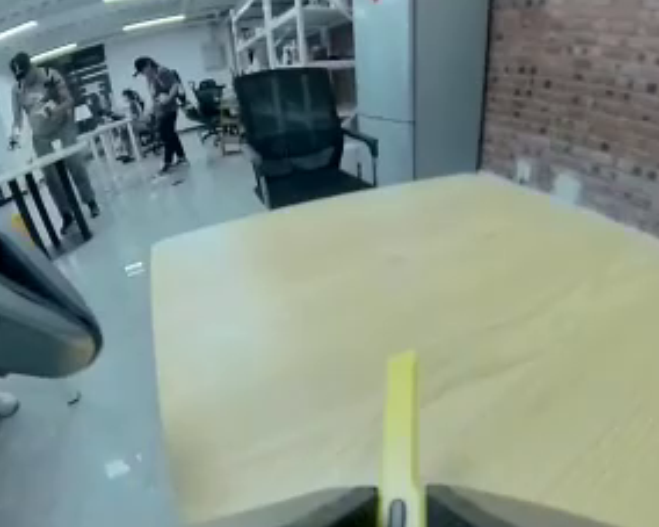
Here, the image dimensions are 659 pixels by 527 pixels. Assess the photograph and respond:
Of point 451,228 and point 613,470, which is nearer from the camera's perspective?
point 613,470

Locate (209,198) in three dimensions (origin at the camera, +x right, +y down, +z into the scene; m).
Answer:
(-1.071, -0.584, 3.184)

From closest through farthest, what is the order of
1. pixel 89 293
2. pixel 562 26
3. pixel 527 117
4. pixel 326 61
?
1. pixel 562 26
2. pixel 527 117
3. pixel 89 293
4. pixel 326 61

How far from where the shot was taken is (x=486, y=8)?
1535 millimetres

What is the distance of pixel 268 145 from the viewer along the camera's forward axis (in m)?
1.638

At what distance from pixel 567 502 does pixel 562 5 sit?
1.919 m

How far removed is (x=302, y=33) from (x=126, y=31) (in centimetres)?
406.0

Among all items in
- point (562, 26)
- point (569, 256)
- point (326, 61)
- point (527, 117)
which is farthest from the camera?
point (326, 61)

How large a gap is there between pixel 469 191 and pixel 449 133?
1.383m

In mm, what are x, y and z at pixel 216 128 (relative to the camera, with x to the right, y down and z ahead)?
(-1660, -1951, 5096)

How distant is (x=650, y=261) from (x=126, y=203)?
404.9 cm

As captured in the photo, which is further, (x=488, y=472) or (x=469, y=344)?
(x=469, y=344)

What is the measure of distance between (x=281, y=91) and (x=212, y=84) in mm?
4097

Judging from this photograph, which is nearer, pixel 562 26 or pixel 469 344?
pixel 469 344

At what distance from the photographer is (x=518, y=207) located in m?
0.477

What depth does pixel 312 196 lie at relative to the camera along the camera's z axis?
1475 millimetres

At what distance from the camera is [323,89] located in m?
1.675

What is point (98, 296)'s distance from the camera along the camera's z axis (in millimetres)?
1896

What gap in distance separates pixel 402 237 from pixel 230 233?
0.228m

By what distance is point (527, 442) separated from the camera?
0.156m

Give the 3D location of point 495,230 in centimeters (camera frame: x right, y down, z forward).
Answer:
(20.4, -4.5, 40.7)

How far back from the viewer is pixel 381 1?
1517 millimetres

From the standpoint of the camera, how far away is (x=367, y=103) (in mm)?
1902
